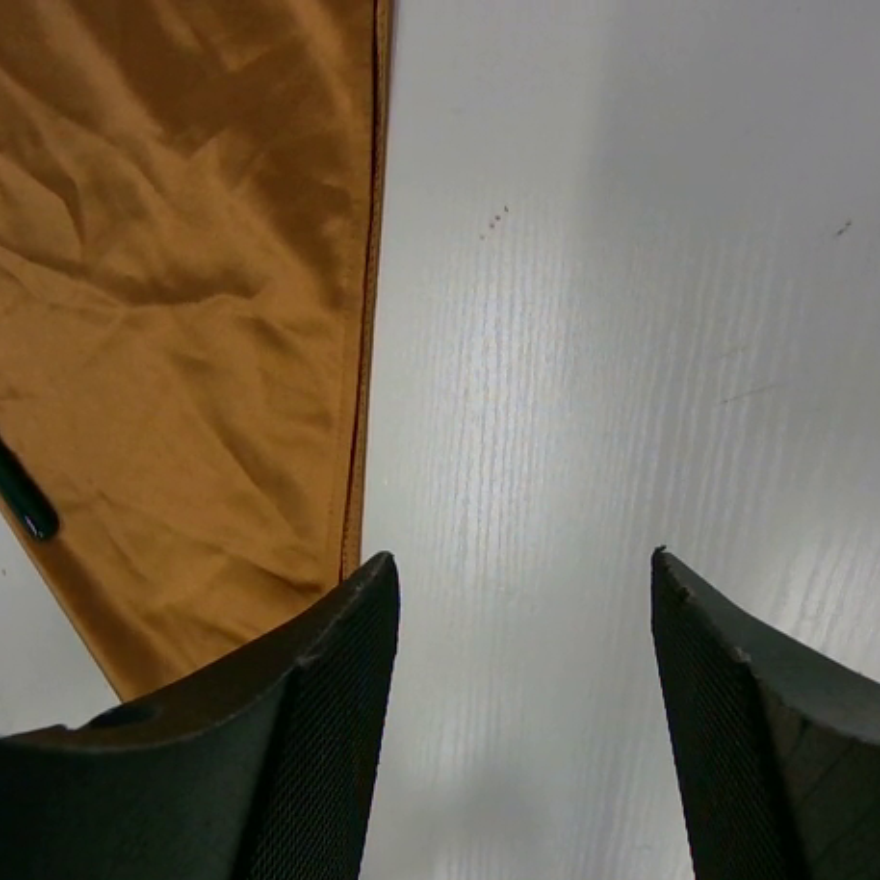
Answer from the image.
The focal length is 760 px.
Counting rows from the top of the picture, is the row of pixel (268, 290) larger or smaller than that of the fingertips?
smaller
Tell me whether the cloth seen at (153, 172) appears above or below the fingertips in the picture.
above
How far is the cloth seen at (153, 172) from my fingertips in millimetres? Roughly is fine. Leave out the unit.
238
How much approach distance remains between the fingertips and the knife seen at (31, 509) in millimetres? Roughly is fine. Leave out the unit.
142
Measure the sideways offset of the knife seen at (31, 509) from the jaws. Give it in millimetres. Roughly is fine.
left 243
